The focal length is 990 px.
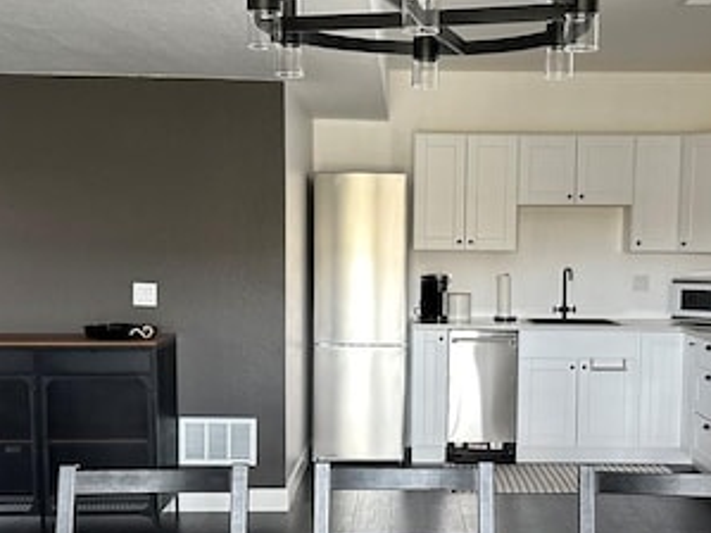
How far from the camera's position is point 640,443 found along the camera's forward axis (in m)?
6.61

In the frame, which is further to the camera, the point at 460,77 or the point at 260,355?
the point at 460,77

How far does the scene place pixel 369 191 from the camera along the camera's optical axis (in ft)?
21.3

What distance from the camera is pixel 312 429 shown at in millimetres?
6707

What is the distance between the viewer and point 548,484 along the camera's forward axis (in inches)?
240

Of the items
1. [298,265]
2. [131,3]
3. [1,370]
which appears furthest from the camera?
[298,265]

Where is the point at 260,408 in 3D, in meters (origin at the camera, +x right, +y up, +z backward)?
(-0.54, -0.82, -5.68)

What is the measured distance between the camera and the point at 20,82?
5664 millimetres

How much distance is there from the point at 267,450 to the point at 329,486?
3.42 metres

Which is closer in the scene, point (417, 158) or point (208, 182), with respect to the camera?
point (208, 182)

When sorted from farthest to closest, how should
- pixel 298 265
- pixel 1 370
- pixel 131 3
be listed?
pixel 298 265 → pixel 1 370 → pixel 131 3

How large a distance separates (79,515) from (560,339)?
10.6ft

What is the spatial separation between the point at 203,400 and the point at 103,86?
1829 mm

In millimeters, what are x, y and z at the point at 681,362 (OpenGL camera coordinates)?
(2233, -659, -6579)

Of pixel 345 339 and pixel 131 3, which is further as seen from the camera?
pixel 345 339

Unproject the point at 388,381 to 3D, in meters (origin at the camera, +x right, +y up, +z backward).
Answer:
(0.23, -0.77, -6.52)

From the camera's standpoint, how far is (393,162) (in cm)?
722

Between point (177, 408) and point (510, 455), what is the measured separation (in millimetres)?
2389

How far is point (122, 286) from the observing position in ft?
18.7

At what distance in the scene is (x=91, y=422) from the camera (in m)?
5.29

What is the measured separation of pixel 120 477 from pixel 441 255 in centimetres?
513

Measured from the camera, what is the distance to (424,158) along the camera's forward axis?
22.6ft

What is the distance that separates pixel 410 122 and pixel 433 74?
498cm
